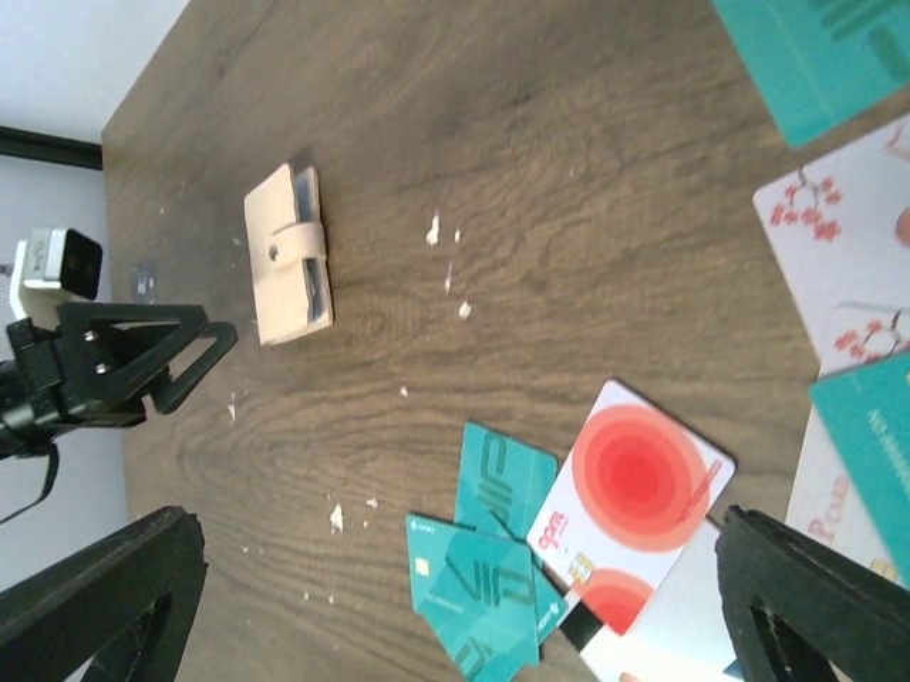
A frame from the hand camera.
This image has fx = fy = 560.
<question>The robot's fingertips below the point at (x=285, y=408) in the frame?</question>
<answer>Yes.</answer>
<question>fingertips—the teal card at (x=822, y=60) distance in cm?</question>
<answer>17.2 cm.</answer>
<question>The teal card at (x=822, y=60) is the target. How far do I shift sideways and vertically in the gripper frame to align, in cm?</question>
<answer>Right 10.6 cm; up 7.8 cm.</answer>
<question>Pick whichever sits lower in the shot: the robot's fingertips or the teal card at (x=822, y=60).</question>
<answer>The robot's fingertips.</answer>
